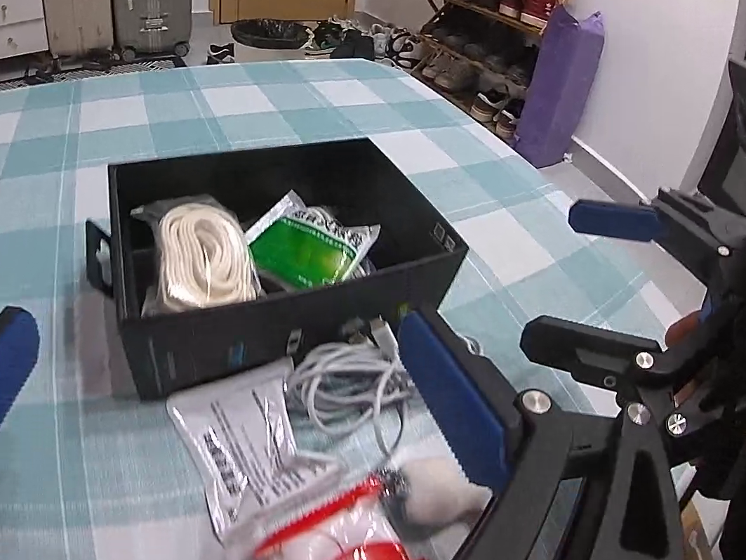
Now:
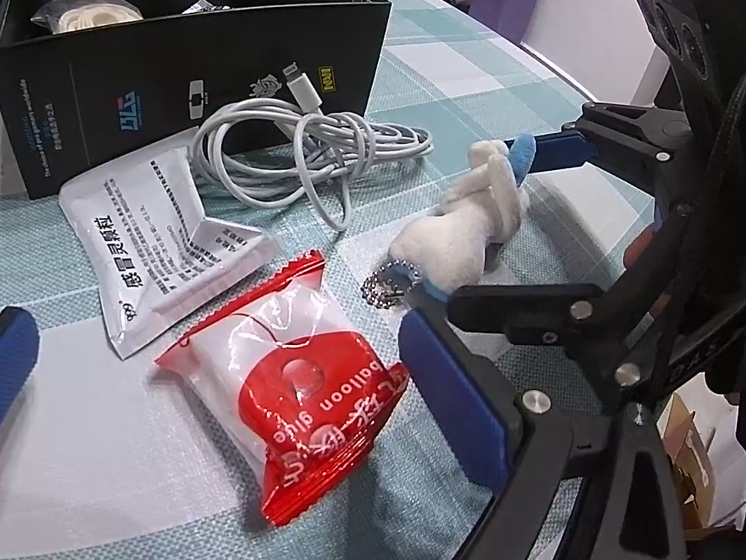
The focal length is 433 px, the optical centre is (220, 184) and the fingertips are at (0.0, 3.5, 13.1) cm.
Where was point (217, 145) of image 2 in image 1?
[311, 393]
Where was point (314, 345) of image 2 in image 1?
[366, 551]
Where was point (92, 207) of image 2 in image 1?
[200, 424]
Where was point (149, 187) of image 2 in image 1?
[249, 411]
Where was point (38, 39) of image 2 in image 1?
[168, 309]
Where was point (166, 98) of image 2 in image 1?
[268, 342]
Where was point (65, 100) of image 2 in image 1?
[184, 350]
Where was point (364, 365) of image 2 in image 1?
out of view
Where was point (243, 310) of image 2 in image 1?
[321, 528]
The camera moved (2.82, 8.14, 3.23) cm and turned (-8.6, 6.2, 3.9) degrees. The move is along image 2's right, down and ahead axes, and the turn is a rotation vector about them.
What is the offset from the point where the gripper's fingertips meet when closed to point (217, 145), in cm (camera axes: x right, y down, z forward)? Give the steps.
Match in image 1: (311, 393)
Lens distortion: too large to triangulate
Depth by eye ≈ 16.8 cm
Right of the camera = (x − centre x) × depth ÷ focal length = (217 − 220) × 16.8 ÷ 433 = -0.1 cm
Down from the camera = (y − centre y) × depth ÷ focal length = (145 − 184) × 16.8 ÷ 433 = -1.5 cm
Offset = (right, down, depth) − fingertips = (-0.1, -1.5, 16.8) − (0.0, 3.5, 13.1) = (-0.1, -5.0, 3.7) cm
Between the fingers? no
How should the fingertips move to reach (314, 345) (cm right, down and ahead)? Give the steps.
Match in image 1: (366, 551)
Lens distortion: too large to triangulate
Depth by eye ≈ 11.9 cm
Right of the camera ≈ 2.8 cm
Down from the camera ≈ 4.7 cm
Offset = (right, down, depth) − fingertips = (2.8, 4.7, 11.9) − (0.0, 3.5, 13.1) = (2.8, 1.2, -1.2) cm
Between the fingers? maybe
